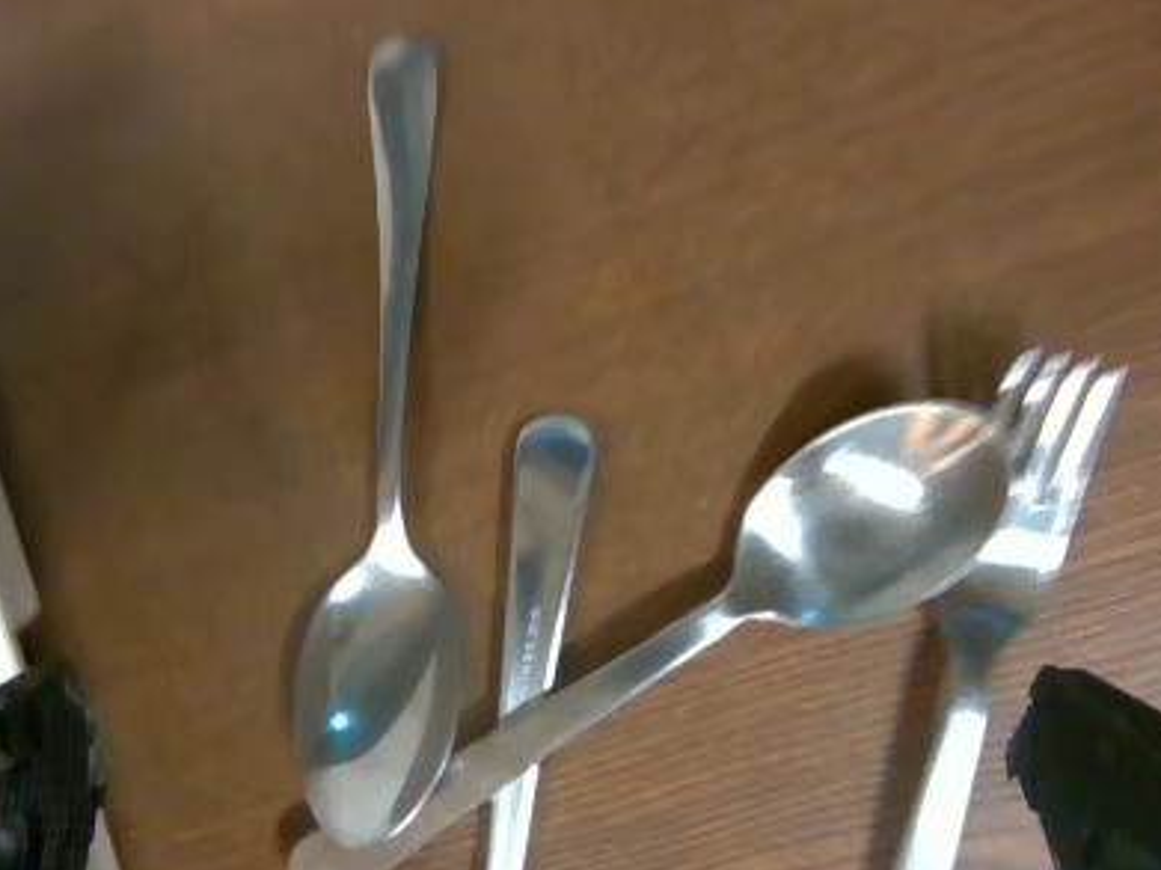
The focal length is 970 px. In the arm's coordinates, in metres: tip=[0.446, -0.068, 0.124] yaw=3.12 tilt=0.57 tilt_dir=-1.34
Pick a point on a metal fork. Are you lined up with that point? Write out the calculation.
Metal fork: pixel (1055, 405)
Where the gripper would land: (647, 582)
Error right in the image ≈ 0.090 m
Error up in the image ≈ 0.040 m
Image right, in the arm's axes = (cos(yaw), sin(yaw)) = (cos(3.12), sin(3.12)) = (-1.000, 0.022)
Image up, in the arm's axes = (-sin(yaw), cos(yaw)) = (-0.022, -1.000)
Move = error right · image right + error up · image up = 0.090 · (-1.000, 0.022) + 0.040 · (-0.022, -1.000) = (-0.091, -0.038) m
New position = tip + move = (0.446, -0.068) + (-0.091, -0.038) = (0.355, -0.106) m
Distance to move = √((-0.091)² + (-0.038)²) = 0.099 m
Lined up (within 0.02 m)? 0.099 ≥ 0.02, so no
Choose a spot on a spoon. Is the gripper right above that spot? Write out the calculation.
Spoon: pixel (381, 648)
Where the gripper would land: (647, 582)
Error right in the image ≈ -0.063 m
Error up in the image ≈ -0.016 m
Image right, in the arm's axes = (cos(yaw), sin(yaw)) = (cos(3.12), sin(3.12)) = (-1.000, 0.022)
Image up, in the arm's axes = (-sin(yaw), cos(yaw)) = (-0.022, -1.000)
Move = error right · image right + error up · image up = -0.063 · (-1.000, 0.022) + (-0.016) · (-0.022, -1.000) = (0.063, 0.015) m
New position = tip + move = (0.446, -0.068) + (0.063, 0.015) = (0.509, -0.053) m
Distance to move = √(0.063² + 0.015²) = 0.065 m
Lined up (within 0.02 m)? 0.065 ≥ 0.02, so no
